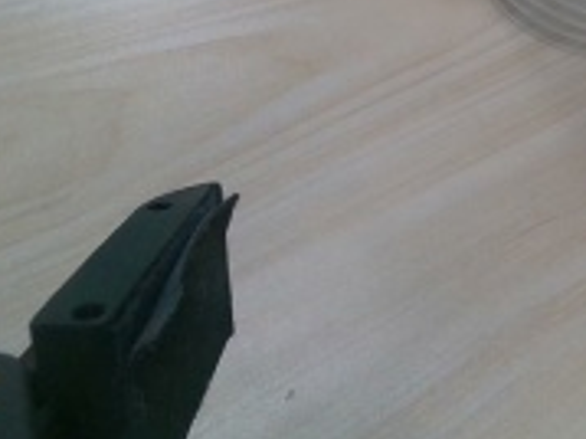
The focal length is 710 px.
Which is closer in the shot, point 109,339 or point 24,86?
point 109,339

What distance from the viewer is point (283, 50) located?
0.691ft

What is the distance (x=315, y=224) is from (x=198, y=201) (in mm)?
89

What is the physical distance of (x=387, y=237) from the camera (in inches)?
7.06

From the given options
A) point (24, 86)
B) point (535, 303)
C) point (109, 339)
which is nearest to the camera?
point (109, 339)

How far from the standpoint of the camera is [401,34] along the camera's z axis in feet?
0.72

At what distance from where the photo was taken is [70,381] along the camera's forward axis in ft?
0.23

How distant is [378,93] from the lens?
20.5 centimetres

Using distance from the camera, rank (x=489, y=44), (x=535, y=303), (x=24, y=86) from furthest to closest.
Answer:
(x=489, y=44) → (x=24, y=86) → (x=535, y=303)

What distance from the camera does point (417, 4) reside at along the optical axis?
0.23 m

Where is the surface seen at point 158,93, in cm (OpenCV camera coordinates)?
(-3.6, -3.4, 19.7)

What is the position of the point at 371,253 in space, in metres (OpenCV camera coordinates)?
(0.020, 0.008, 0.176)

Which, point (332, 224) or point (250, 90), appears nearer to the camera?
point (332, 224)

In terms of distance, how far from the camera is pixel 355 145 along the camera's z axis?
0.637 ft

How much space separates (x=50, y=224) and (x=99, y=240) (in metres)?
0.01

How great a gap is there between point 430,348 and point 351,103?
75 millimetres

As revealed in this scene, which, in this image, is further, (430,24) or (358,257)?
(430,24)

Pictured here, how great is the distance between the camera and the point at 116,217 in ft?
0.58

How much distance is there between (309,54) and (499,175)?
6.7 centimetres

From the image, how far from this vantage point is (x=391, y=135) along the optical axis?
7.76 inches

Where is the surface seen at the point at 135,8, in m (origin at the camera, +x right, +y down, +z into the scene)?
(-0.045, -0.062, 0.213)

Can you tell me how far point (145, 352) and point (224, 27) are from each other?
158 millimetres

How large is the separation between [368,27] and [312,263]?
86mm
